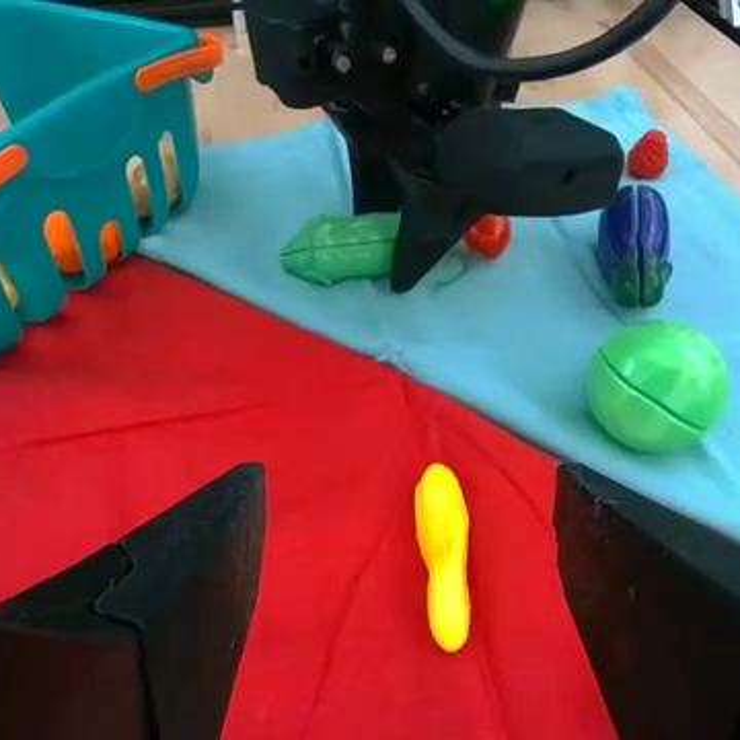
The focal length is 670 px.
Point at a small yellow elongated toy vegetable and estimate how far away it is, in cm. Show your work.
Position in the image: (438, 496)
Edges: (440, 465), (445, 650)
Size in the image = √((445 - 440)² + (650 - 465)²) = 185 px
Physical size ≈ 6.3 cm
Depth = focal length × physical size / size in the image = 670 × 6.3 / 185 = 22.8 cm
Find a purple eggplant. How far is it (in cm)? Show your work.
Position in the image: (636, 266)
Edges: (596, 248), (668, 245)
Size in the image = √((668 - 596)² + (248 - 245)²) = 72 px
Physical size ≈ 3.3 cm
Depth = focal length × physical size / size in the image = 670 × 3.3 / 72 = 30.7 cm
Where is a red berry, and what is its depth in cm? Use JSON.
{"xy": [648, 155], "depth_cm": 38.7}
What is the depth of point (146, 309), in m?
0.327
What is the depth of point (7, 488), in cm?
25.3
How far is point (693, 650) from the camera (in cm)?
6.8
